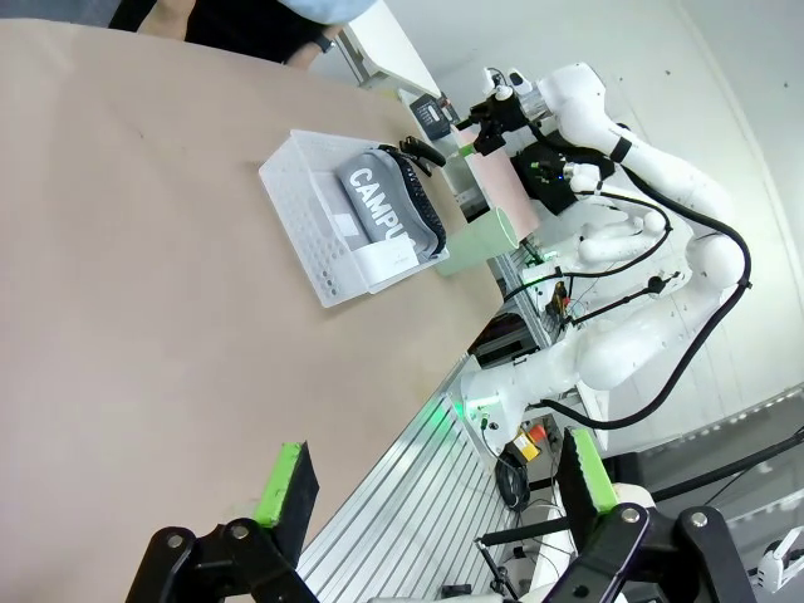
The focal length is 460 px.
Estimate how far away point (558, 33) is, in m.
2.454
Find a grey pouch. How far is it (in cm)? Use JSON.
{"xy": [381, 182], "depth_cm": 68.7}
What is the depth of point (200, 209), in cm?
43.2
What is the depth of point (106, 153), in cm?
34.8
